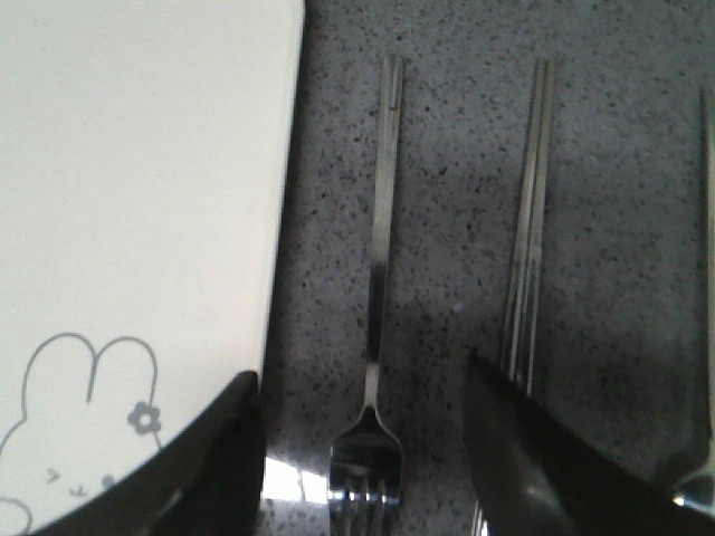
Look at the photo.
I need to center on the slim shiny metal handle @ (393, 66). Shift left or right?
right
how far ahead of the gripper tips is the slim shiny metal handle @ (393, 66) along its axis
13.5 centimeters
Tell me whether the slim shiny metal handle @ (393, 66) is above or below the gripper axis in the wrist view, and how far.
up by 6.4 centimeters
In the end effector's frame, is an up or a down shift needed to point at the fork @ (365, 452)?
down
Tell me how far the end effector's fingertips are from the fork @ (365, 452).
7.9 centimeters
